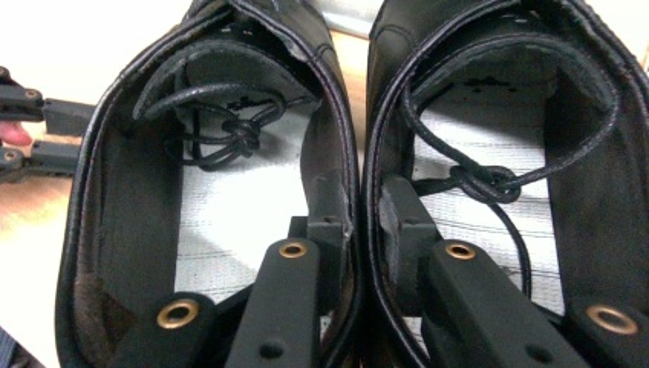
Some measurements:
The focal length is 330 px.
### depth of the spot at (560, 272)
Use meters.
The depth is 0.173 m.

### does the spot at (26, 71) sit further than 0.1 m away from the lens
yes

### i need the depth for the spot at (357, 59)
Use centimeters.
It's roughly 23.7 cm from the lens.

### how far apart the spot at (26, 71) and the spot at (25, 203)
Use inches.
Approximately 5.2 in.

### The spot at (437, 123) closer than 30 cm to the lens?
yes

